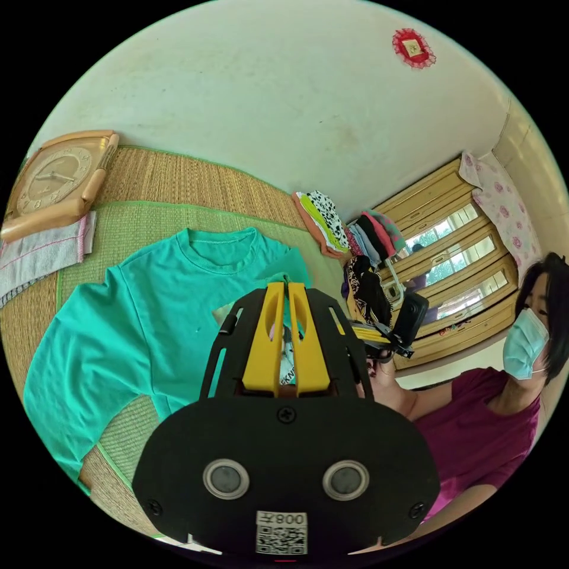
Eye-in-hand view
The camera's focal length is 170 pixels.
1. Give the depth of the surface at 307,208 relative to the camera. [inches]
33.4
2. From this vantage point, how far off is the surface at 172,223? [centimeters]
34.4
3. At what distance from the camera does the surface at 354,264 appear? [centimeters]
97.6
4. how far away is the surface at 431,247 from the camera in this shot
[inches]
50.5
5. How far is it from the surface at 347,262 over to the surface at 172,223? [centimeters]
105.1
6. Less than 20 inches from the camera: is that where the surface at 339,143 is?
no
